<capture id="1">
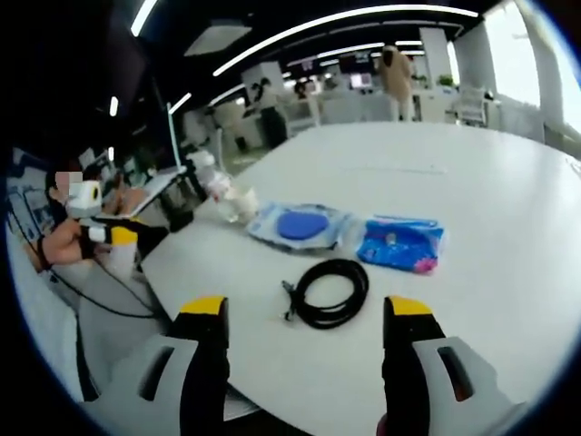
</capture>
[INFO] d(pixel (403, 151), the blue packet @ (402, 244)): 408 mm
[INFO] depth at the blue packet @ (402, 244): 260 mm
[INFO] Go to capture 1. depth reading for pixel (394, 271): 243 mm
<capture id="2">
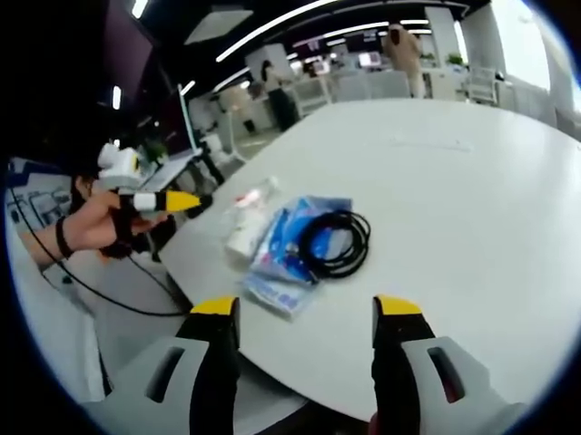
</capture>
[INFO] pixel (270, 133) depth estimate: 3775 mm
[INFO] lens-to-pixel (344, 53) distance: 2424 mm
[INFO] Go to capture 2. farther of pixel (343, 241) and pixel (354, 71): pixel (354, 71)
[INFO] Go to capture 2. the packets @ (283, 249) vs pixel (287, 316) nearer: pixel (287, 316)
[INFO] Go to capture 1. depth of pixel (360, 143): 689 mm
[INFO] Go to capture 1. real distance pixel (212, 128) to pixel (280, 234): 4838 mm
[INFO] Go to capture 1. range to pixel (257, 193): 566 mm
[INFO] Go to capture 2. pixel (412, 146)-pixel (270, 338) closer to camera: pixel (270, 338)
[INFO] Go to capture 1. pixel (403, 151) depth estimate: 532 mm
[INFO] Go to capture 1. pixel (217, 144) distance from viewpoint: 1439 mm
